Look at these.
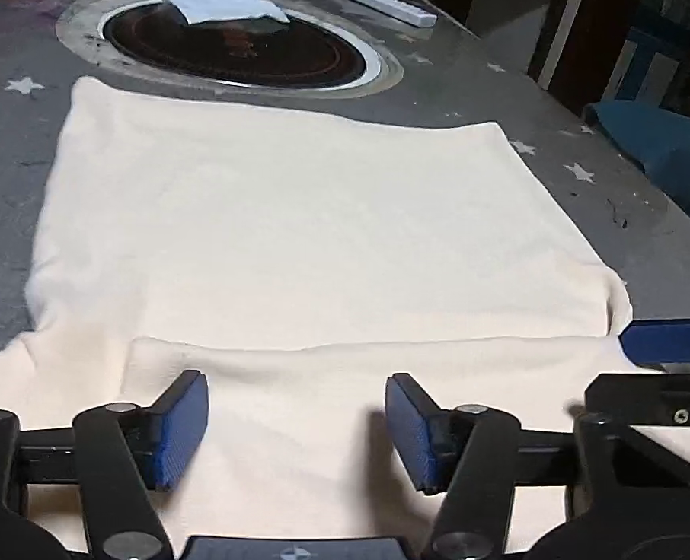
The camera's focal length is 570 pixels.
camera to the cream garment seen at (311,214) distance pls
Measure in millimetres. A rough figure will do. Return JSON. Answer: {"result_mm": 262}
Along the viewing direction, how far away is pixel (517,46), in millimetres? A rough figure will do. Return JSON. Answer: {"result_mm": 2627}
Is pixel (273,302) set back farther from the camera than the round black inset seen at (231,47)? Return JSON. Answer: {"result": false}
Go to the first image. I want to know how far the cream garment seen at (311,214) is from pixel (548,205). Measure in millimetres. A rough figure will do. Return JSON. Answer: {"result_mm": 156}
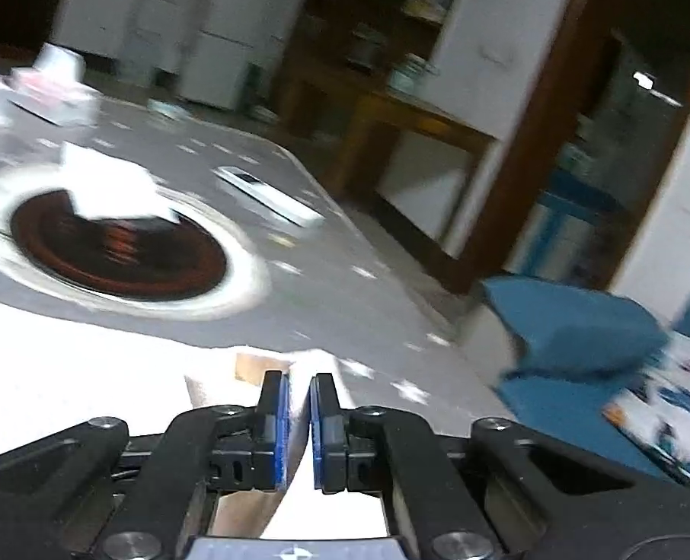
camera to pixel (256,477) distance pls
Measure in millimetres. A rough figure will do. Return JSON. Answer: {"result_mm": 104}
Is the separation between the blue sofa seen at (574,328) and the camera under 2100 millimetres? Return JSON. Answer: {"result": true}
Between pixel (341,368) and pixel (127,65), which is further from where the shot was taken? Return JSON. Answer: {"result": "pixel (127,65)"}
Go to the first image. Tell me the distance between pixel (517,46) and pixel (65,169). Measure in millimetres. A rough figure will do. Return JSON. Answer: {"result_mm": 2839}
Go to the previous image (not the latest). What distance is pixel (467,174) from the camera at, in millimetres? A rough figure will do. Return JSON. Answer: {"result_mm": 337}
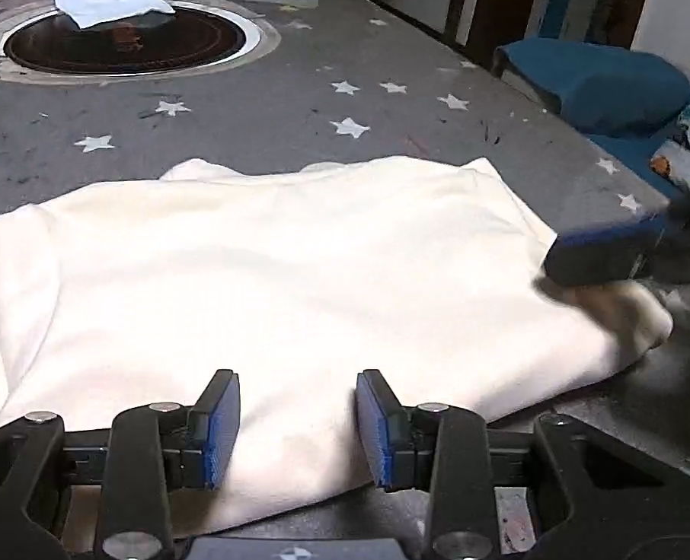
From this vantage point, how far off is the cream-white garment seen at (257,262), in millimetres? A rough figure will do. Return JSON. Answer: {"result_mm": 215}
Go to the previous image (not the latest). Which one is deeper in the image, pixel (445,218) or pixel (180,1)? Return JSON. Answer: {"result": "pixel (180,1)"}
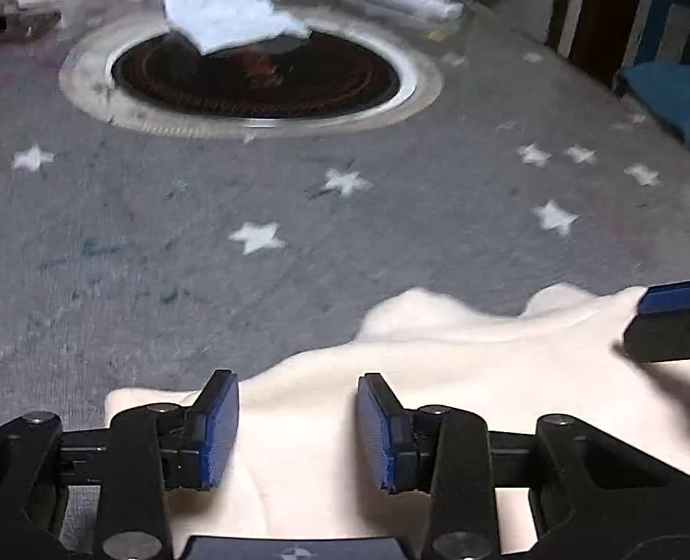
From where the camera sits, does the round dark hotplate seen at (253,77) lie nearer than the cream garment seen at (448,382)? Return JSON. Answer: {"result": false}
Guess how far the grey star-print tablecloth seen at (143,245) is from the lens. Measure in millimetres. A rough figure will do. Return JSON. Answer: {"result_mm": 244}
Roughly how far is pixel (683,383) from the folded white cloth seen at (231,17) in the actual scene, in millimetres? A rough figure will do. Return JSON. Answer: {"result_mm": 504}
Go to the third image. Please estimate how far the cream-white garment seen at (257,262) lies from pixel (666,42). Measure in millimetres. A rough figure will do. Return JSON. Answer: {"result_mm": 2019}
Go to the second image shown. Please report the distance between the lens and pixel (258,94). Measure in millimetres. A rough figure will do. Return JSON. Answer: {"result_mm": 4691}
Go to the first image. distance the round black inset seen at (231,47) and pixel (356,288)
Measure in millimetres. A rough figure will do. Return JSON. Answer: {"result_mm": 311}
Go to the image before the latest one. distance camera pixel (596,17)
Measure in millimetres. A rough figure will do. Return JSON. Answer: {"result_mm": 3025}
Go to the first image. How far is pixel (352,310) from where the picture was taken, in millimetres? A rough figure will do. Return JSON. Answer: {"result_mm": 219}
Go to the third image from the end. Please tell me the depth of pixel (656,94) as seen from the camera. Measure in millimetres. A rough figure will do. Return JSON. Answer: {"result_mm": 3399}
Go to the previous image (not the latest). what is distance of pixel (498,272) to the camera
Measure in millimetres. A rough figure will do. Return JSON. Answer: {"result_mm": 234}
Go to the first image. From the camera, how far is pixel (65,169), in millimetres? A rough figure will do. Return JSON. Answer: {"result_mm": 233}
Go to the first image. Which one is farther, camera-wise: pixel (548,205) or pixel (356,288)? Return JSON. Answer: {"result": "pixel (548,205)"}
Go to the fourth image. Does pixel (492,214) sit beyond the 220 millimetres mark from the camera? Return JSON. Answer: {"result": true}
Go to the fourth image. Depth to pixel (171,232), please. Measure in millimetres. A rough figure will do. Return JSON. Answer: {"result_mm": 255}
